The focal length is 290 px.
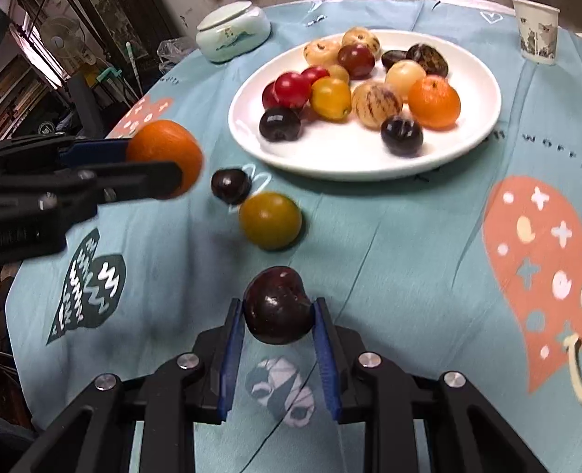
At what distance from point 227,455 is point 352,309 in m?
0.12

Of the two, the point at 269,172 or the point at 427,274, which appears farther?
the point at 269,172

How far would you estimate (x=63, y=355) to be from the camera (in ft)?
0.68

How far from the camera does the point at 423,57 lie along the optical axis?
21.1 centimetres

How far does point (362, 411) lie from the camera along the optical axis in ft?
0.21

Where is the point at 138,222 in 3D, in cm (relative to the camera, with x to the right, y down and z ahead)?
(-15.7, -1.5, 26.4)

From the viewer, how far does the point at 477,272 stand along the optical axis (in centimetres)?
14.1

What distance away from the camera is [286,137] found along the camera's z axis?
0.23m

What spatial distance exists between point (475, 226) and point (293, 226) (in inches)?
4.66

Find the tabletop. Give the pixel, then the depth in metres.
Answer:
(400, 229), 0.172 metres

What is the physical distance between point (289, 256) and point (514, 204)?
16.2cm

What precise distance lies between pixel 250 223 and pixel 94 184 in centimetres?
10.5

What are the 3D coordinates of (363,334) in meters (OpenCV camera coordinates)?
(0.041, 0.055, 0.151)

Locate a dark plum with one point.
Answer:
(278, 305)

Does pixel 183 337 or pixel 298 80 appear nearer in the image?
pixel 183 337

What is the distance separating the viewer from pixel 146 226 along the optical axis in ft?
0.84

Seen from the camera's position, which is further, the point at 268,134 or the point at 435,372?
the point at 268,134

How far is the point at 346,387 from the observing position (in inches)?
2.76

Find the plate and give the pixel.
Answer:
[476,72]

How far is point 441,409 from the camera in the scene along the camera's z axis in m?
0.06
